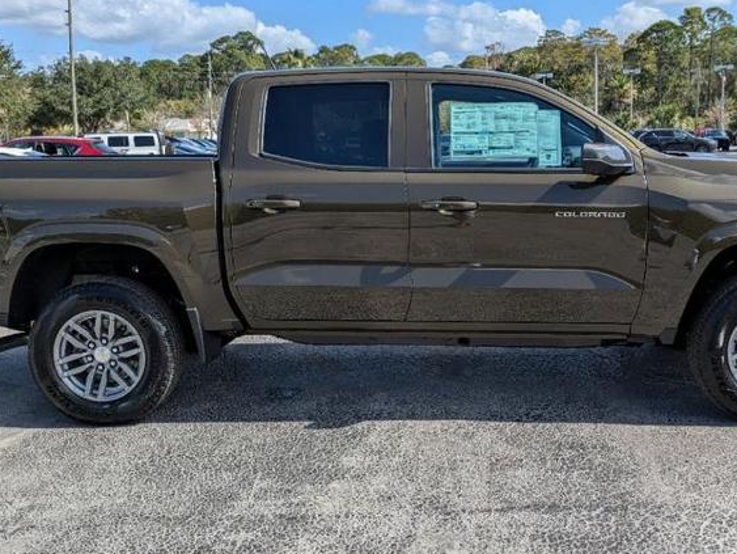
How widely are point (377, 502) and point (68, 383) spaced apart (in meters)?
2.03

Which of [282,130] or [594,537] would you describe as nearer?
[594,537]

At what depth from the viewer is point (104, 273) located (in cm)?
489

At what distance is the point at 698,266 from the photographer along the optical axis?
4321mm

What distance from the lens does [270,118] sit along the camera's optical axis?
4.62 metres

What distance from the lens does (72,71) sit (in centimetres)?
4849

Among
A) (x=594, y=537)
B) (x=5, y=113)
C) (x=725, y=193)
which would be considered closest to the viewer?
(x=594, y=537)

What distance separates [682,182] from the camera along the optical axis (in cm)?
431

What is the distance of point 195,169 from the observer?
4.54 m

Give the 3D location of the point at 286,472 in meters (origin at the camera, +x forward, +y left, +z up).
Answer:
(4.05, 0.40, -0.96)

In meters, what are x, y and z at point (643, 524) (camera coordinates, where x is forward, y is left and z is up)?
(3.40, -1.15, -1.03)

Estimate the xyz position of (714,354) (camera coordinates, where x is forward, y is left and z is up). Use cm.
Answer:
(437, -185, -41)

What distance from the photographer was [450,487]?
380cm

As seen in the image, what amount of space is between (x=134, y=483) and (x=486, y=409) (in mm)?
2026

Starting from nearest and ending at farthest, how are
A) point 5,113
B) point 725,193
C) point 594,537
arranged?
point 594,537, point 725,193, point 5,113

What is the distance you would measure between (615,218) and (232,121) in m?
2.16

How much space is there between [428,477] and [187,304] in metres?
1.67

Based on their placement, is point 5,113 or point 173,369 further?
point 5,113

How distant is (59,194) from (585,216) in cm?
284

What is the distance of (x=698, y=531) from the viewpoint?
10.9 feet

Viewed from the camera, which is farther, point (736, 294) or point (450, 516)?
point (736, 294)

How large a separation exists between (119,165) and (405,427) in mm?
2142

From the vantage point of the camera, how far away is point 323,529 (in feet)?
11.3
